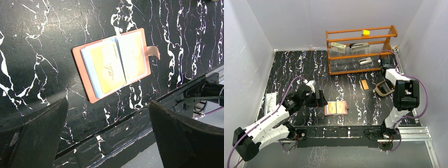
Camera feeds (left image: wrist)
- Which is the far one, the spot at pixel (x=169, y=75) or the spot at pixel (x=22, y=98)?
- The spot at pixel (x=169, y=75)
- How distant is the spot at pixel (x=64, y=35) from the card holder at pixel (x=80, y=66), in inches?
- Approximately 2.2 inches
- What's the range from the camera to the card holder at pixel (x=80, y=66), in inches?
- Approximately 9.2 inches
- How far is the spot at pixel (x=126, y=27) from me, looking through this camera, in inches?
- Approximately 10.6 inches
